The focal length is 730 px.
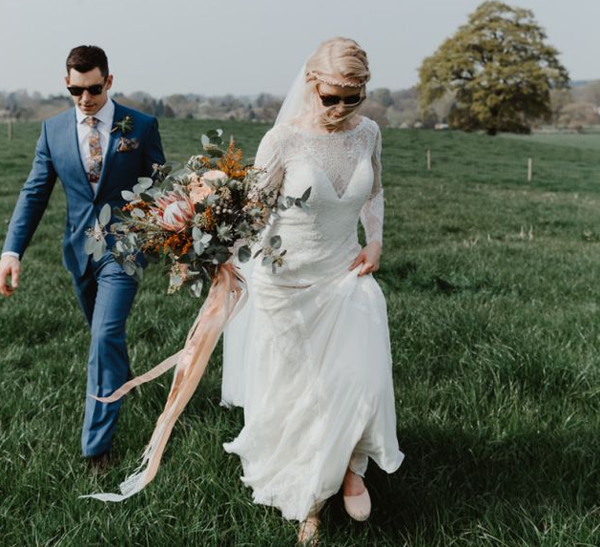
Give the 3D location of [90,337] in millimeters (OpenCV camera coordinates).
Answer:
(-1816, 554, 6421)

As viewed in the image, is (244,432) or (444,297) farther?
(444,297)

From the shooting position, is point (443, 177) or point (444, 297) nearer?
point (444, 297)

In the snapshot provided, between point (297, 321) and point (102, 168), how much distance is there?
5.51 ft

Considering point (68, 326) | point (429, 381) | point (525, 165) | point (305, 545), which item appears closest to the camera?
point (305, 545)

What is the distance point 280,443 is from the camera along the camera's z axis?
3523 millimetres

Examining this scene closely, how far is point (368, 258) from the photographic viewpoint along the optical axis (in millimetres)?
3618

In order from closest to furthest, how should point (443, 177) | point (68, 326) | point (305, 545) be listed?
point (305, 545) → point (68, 326) → point (443, 177)

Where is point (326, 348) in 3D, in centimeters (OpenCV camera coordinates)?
(13, 36, 350)

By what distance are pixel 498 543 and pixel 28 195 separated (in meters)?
3.29

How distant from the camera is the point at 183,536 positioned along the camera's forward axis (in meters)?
3.32

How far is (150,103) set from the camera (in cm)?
3673

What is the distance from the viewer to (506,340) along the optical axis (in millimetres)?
5782

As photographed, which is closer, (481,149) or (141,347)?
(141,347)

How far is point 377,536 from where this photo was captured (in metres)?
3.47

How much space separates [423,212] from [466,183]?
9.50 m

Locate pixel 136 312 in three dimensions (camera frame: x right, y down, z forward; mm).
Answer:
(-1548, 372, 7026)

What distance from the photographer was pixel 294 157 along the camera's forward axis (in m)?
3.47

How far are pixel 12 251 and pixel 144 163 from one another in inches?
36.8

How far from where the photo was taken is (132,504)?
141 inches

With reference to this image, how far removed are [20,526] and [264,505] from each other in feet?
3.73

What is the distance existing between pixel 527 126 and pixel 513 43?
6532mm

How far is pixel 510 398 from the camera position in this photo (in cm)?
473
